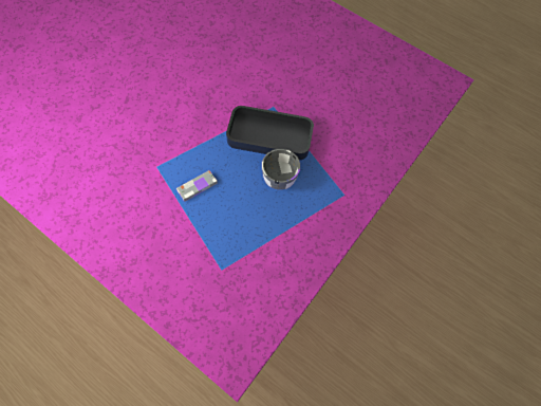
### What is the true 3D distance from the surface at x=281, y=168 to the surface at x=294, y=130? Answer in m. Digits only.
0.132

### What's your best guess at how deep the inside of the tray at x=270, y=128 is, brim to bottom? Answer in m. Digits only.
0.031

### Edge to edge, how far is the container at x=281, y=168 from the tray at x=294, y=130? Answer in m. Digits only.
0.009

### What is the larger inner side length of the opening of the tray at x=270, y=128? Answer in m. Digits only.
0.222

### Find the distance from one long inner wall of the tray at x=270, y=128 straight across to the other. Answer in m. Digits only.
0.110

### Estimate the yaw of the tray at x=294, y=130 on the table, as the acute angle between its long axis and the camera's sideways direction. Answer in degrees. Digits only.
11

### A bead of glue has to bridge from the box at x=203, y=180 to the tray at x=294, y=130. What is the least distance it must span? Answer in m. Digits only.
0.101

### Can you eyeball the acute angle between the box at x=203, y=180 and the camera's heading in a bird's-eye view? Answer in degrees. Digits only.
51

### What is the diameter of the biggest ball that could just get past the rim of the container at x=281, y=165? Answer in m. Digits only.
0.095

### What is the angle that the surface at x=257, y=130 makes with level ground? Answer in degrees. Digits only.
0

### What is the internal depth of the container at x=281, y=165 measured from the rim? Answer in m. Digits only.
0.050

